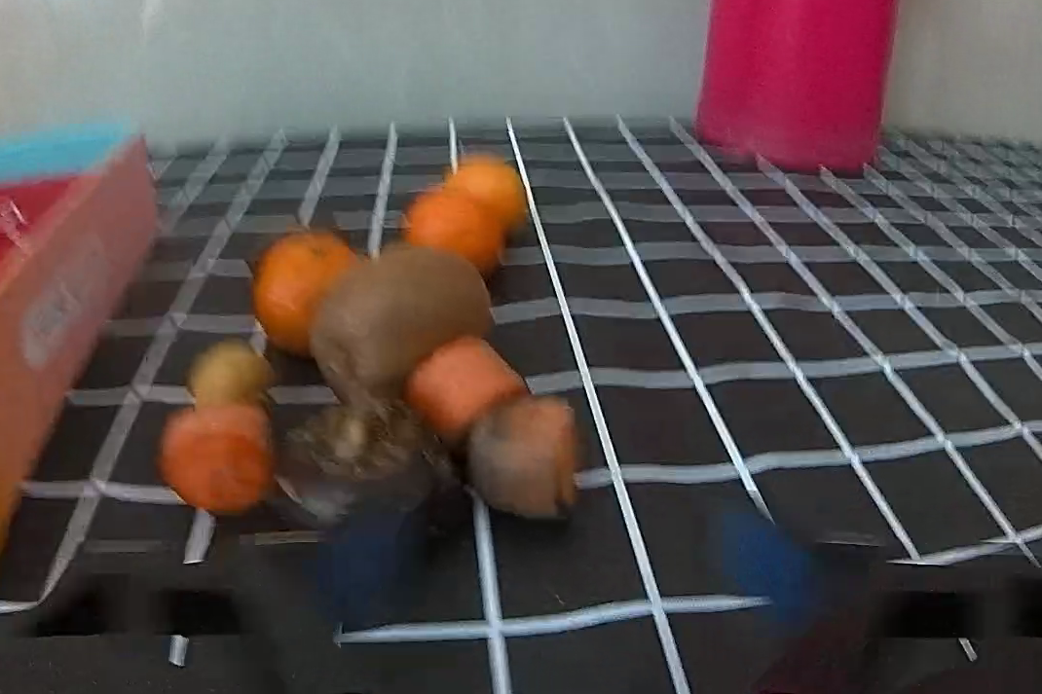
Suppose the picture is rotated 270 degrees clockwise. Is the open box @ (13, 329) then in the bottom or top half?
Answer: bottom
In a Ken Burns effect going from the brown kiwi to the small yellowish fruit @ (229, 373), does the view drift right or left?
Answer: left
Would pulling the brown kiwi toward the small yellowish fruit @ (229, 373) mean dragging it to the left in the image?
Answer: yes
